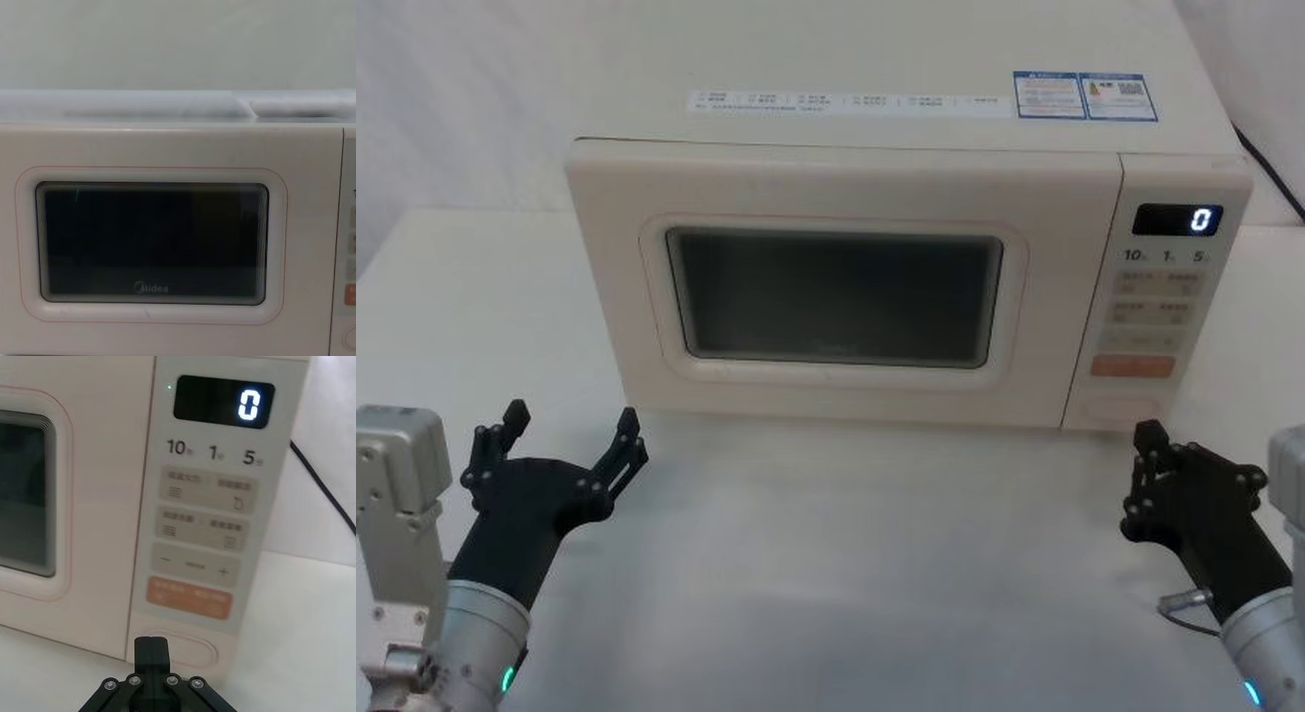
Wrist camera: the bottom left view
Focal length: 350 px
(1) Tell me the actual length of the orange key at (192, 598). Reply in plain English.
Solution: 62 mm end to end.
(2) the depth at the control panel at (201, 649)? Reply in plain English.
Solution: Depth: 278 mm.
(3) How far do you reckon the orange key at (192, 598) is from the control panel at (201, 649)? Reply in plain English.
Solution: approx 49 mm
